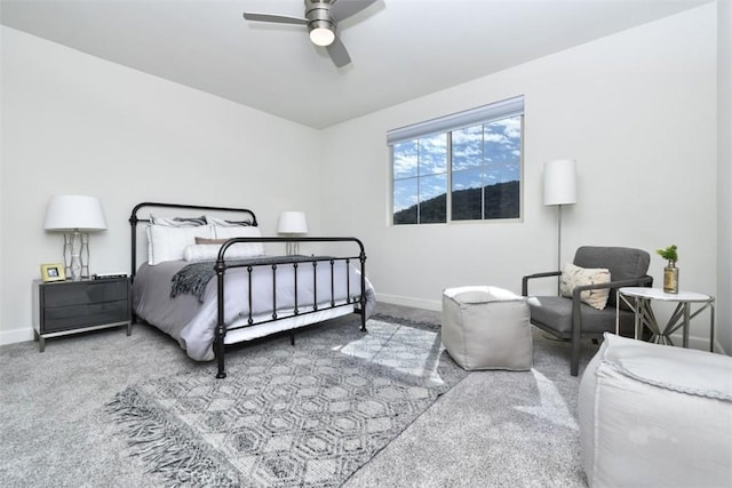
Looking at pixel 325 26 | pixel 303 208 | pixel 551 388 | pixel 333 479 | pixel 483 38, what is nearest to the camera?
pixel 333 479

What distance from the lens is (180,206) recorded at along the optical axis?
3564mm

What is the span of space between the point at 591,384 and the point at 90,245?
3901mm

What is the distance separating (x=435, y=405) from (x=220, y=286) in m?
1.39

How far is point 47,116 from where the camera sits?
111 inches

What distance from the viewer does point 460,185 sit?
12.2 ft

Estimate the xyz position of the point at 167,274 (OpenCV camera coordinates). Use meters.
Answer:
(-1.63, 0.25, 2.65)

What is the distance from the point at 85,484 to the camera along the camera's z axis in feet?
3.64

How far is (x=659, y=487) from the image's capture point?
88cm

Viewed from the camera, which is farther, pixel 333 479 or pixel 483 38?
pixel 483 38

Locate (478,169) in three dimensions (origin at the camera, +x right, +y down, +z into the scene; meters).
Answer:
(1.25, -0.82, 3.58)

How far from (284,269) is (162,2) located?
2135 mm

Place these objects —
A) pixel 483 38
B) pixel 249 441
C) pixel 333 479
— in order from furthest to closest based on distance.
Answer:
pixel 483 38, pixel 249 441, pixel 333 479

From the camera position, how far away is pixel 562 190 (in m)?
2.66

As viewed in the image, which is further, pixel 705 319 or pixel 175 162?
pixel 175 162

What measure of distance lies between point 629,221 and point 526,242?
80cm

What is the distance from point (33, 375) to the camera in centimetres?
200

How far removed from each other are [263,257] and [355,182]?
2031 millimetres

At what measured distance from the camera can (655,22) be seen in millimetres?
2518

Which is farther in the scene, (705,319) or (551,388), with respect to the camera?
(705,319)

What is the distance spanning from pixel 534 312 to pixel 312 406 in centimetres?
162

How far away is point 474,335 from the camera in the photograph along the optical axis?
6.68 feet

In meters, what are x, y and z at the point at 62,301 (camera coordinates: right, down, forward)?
(-2.38, 0.45, 2.53)
